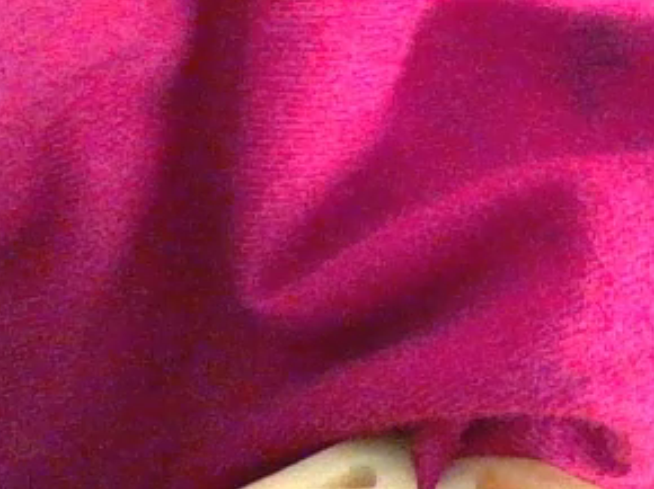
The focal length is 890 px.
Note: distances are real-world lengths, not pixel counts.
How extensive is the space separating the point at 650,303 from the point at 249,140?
40 mm

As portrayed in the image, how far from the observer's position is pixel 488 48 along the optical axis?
95mm

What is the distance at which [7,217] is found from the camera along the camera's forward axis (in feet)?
0.277

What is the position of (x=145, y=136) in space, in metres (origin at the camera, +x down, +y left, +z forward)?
(-0.011, 0.017, 0.087)

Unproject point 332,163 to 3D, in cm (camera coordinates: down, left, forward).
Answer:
(-0.8, -0.1, 8.7)

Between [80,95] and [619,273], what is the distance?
51mm

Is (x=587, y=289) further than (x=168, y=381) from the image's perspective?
No

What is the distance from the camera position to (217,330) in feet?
0.302

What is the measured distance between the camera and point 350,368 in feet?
0.274

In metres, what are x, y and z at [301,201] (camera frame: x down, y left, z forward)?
(-0.004, 0.002, 0.087)

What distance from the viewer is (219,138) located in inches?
3.43

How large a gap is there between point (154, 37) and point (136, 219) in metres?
0.018

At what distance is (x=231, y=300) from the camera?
91 mm

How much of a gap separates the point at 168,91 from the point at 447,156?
0.093 feet

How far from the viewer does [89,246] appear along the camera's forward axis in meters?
0.088

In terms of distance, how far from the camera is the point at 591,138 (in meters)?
0.090

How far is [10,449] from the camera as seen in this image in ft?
0.303

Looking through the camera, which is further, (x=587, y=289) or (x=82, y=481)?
(x=82, y=481)

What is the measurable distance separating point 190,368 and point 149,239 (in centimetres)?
1.4

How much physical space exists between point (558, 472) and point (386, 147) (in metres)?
0.035
